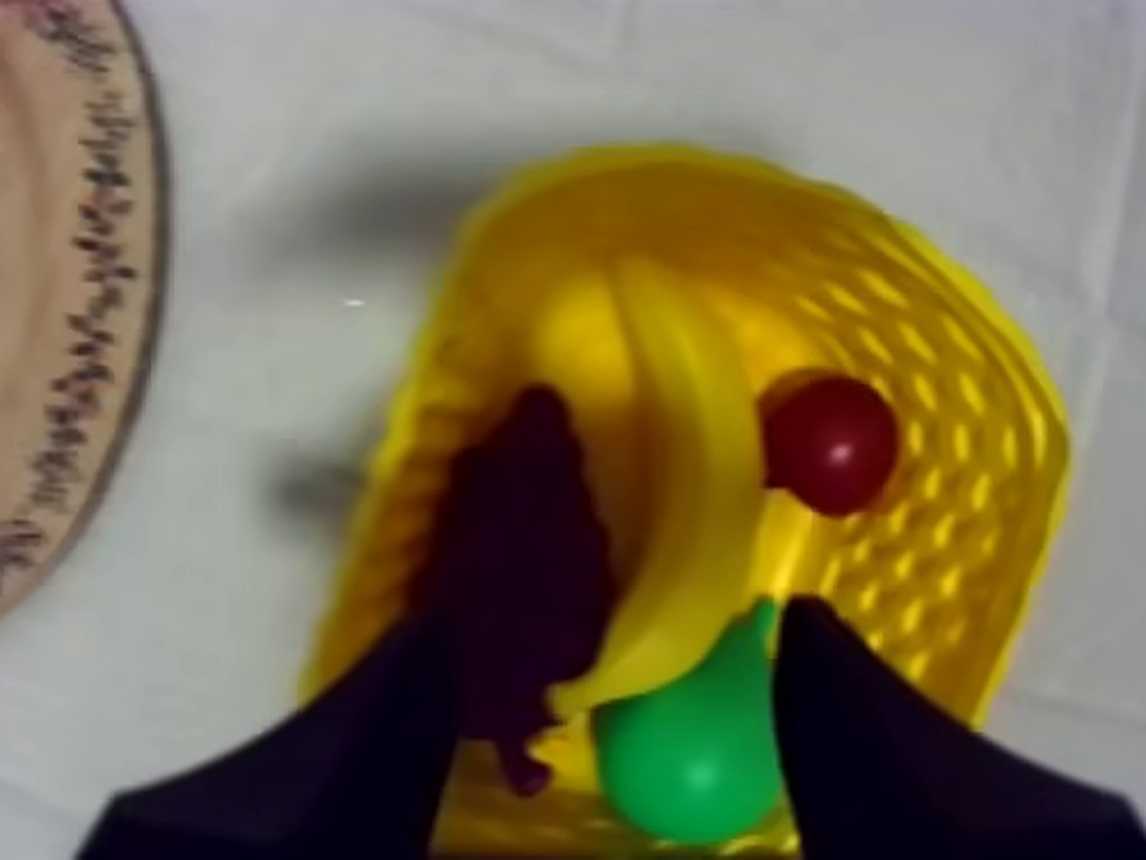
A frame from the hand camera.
To centre the yellow basket at (959, 389) in view, should the wrist camera pan left or right?
A. right
B. left
=> A. right
Which side edge, right or left, could the small red fruit at (831, 442) reach only after the longer sideways trip?
A. right
B. left
=> B. left
Cropping in from just one edge, from which edge, bottom or top, would the green pear survive longer than the small red fruit at (831, 442)?
A. bottom
B. top
=> B. top
Which of the green pear or the small red fruit at (831, 442) survives longer if the picture is cropped downward from its top?
A. the small red fruit
B. the green pear
=> B. the green pear
